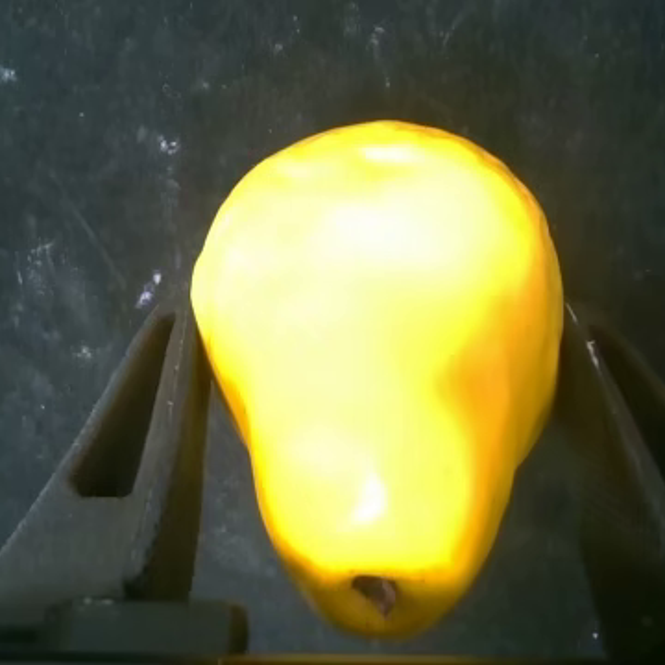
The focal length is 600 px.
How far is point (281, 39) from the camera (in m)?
0.123
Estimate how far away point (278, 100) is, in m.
0.128
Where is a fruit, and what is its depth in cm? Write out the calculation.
Pixel: (379, 283)
Edge pixels: (324, 134), (473, 577)
Size in the image = sqrt((473 - 324)^2 + (577 - 134)^2) = 467 px
Physical size ≈ 7.7 cm
Depth = focal length * physical size / size in the image = 600 * 7.7 / 467 = 9.9 cm
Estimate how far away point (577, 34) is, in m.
0.116
